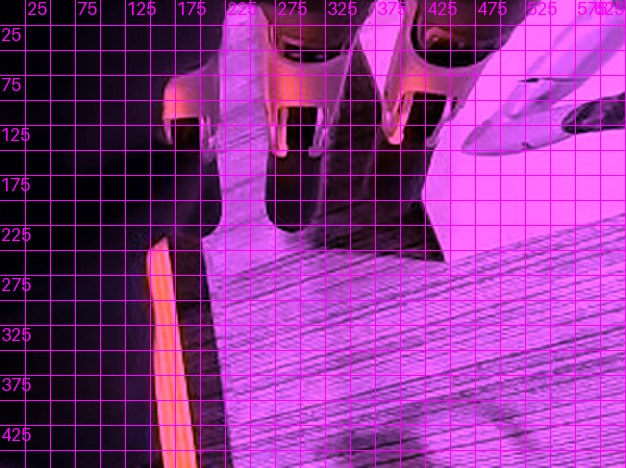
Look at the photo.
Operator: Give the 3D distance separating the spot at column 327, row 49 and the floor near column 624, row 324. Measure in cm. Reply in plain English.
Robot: A straight line from the spot at column 327, row 49 to the floor near column 624, row 324 would be 49 centimetres long.
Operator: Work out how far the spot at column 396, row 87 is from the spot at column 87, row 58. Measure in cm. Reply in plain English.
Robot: The segment joining the spot at column 396, row 87 and the spot at column 87, row 58 has a length of 10 centimetres.
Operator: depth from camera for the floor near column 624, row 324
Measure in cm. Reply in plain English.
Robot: The camera depth at the floor near column 624, row 324 is 55 centimetres.
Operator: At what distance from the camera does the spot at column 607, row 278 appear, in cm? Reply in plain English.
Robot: The depth of the spot at column 607, row 278 is 56 centimetres.
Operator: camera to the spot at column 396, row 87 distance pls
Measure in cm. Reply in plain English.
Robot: The distance between the lens and the spot at column 396, row 87 is 14 centimetres.
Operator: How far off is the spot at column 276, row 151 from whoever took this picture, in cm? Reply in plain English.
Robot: The spot at column 276, row 151 appears at a camera distance of 17 centimetres.
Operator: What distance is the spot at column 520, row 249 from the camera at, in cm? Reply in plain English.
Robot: Seen from the camera, the spot at column 520, row 249 lies at a depth of 60 centimetres.
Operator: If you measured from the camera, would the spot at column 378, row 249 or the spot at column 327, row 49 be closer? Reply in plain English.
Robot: The spot at column 378, row 249 and the spot at column 327, row 49 differ in depth, and the closer of them is the spot at column 327, row 49.
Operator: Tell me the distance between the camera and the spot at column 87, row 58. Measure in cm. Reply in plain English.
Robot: Seen from the camera, the spot at column 87, row 58 lies at a depth of 5 centimetres.
